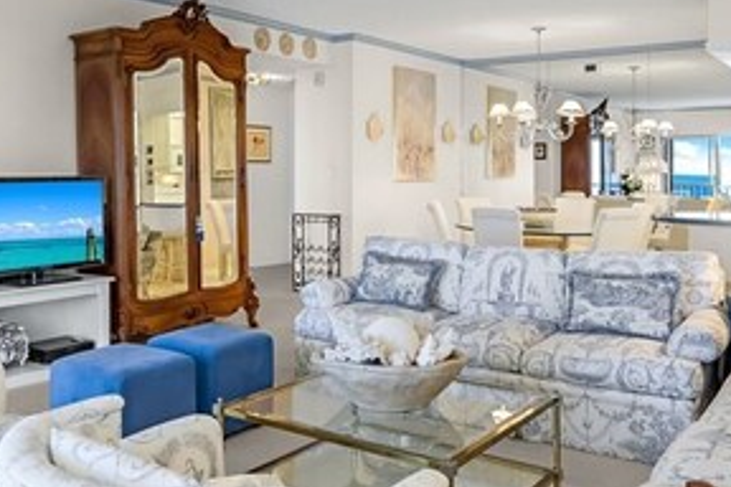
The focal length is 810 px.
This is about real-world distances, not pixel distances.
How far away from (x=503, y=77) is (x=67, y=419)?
937cm

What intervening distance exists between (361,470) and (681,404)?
4.79 ft

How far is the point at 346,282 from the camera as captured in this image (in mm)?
4876

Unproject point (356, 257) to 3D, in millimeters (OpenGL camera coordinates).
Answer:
(-110, -123, -7799)

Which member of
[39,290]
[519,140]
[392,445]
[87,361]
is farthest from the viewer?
[519,140]

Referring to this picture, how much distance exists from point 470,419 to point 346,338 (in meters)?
0.51

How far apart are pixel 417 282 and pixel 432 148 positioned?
469cm

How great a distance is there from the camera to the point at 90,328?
5.00m

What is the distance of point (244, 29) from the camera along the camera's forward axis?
6652 millimetres

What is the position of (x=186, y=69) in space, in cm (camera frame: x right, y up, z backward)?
(-123, 119, -537)

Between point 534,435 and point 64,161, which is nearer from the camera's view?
point 534,435

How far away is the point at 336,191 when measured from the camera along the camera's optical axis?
7889 mm

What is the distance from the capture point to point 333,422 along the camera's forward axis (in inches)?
113

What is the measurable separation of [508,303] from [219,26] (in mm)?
3376

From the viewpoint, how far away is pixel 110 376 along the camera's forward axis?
3172 millimetres

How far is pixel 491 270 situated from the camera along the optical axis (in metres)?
4.66

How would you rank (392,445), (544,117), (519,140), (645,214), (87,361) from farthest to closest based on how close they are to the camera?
(519,140), (544,117), (645,214), (87,361), (392,445)

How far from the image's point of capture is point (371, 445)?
103 inches

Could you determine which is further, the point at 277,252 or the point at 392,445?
the point at 277,252

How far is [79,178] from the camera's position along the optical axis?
4.90 meters

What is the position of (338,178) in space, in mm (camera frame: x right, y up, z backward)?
(-280, 635, -7862)

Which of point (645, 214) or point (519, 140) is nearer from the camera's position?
point (645, 214)

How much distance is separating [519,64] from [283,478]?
7800 mm
